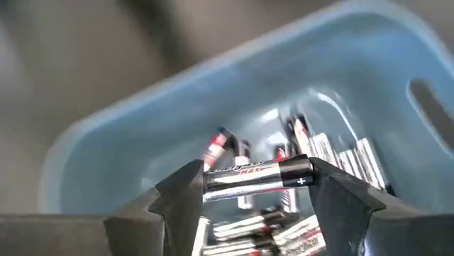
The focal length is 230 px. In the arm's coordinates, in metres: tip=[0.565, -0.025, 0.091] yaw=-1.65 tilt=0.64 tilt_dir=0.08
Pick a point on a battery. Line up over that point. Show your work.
Battery: at (256, 177)
Where the gripper would land: (250, 168)
Error right in the picture ≈ 0.002 m
Error up in the picture ≈ -0.005 m
Picture right, in the arm's axes = (cos(yaw), sin(yaw)) = (cos(-1.65), sin(-1.65)) = (-0.079, -0.997)
Picture up, in the arm's axes = (-sin(yaw), cos(yaw)) = (0.997, -0.079)
Move = error right × picture right + error up × picture up = 0.002 × (-0.079, -0.997) + (-0.005) × (0.997, -0.079) = (-0.005, -0.002) m
Goal = tip + move = (0.565, -0.025) + (-0.005, -0.002) = (0.560, -0.027) m
Distance to move = √((-0.005)² + (-0.002)²) = 0.005 m
Lined up already (within 0.02 m)? 0.005 < 0.02, so yes
